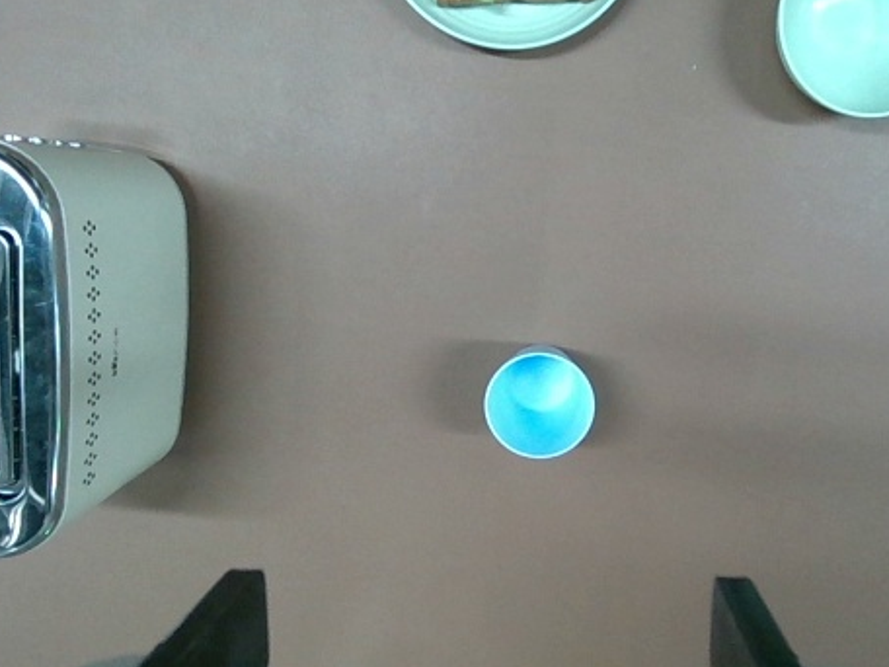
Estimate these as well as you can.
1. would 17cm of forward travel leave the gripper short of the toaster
Yes
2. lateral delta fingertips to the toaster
Left 26.6cm
